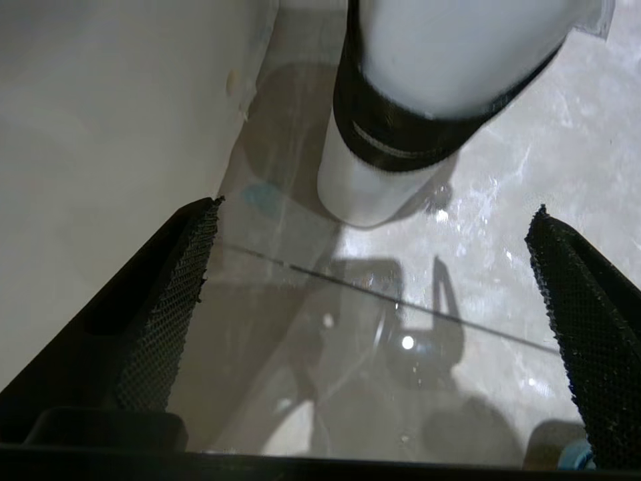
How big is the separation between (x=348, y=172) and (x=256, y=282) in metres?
0.104

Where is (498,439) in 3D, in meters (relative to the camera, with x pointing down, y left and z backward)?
(0.122, -0.109, -0.259)

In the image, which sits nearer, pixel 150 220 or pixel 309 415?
pixel 150 220

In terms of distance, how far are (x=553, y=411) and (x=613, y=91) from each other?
0.220 m

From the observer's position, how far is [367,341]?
258 mm

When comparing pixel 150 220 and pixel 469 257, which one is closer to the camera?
pixel 150 220

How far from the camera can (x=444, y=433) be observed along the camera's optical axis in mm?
257

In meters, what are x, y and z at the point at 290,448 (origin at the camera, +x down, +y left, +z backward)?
(0.121, 0.018, -0.250)

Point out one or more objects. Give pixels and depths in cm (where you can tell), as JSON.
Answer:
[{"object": "toilet", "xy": [35, 133]}, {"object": "cleaner", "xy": [390, 143], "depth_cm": 13.1}]

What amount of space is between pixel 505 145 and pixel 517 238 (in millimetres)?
62

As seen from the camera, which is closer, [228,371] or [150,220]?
[150,220]

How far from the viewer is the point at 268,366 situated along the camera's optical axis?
9.89 inches

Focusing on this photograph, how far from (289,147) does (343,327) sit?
0.115 meters

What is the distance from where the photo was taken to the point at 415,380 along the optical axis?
0.258m

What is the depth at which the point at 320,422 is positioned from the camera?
0.823 feet

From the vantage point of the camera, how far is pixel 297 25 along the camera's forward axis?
0.902 feet

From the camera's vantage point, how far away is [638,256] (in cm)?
28.4

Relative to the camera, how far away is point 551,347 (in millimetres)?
275
